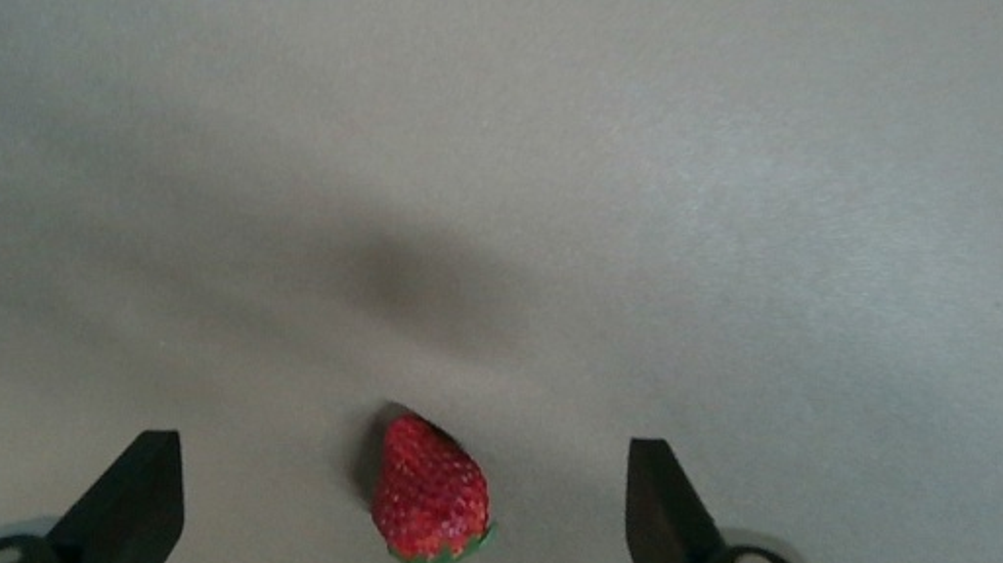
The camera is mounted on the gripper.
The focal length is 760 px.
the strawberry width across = 3.4 centimeters
